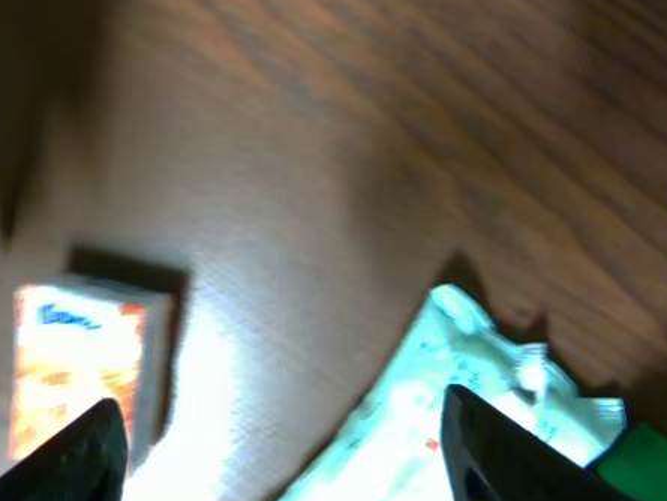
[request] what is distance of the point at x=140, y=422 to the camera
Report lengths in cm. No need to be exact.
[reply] 18 centimetres
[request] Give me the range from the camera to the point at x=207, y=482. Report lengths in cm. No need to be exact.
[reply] 20 centimetres
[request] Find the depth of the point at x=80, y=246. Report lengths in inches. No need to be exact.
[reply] 7 inches
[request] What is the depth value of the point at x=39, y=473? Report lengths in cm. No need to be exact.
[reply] 6 centimetres
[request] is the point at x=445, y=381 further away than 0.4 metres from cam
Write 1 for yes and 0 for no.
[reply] 0
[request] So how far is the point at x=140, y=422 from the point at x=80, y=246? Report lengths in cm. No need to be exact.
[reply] 8 centimetres
